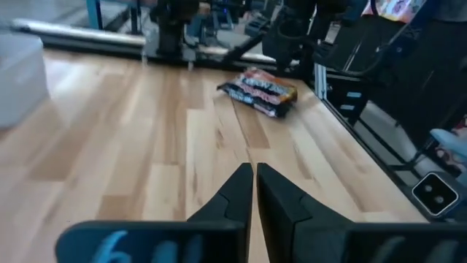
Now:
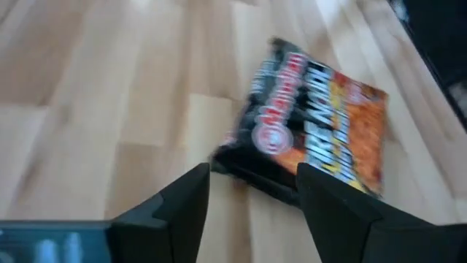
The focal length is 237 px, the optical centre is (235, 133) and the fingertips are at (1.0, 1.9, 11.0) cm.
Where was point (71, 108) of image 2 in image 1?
[78, 179]
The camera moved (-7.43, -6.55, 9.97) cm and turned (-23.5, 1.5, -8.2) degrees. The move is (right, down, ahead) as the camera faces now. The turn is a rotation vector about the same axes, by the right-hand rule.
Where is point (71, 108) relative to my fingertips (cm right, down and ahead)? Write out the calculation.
Match in image 1: (78, 179)
Lens distortion: small
Without the rotation = (78, 179) rotated by (23.5, -1.5, 8.2) degrees = (67, 56)
Shift in y = 56 - 108 = -52 px
Pixels from centre = 56 - 133 = -77 px
Depth = (focal length * move down - pixels from centre * move ahead) / shift = (237 * (-6.55) - (-77) * 9.97) / (-52) = (-1552.35 - (-767.69)) / (-52) = -784.66 / (-52) = 15.1 cm
Right of the camera = (x - centre x) * depth / focal length = (71 - 235) * 15.1 / 237 = -10.4 cm
Down from the camera = (y - centre y) * depth / focal length = (108 - 133) * 15.1 / 237 = -1.6 cm
Offset = (right, down, depth) - fingertips = (-10.4, -1.6, 15.1) - (1.0, 1.9, 11.0) = (-11.4, -3.5, 4.1) cm
Would closing now pinch that exact spot? no
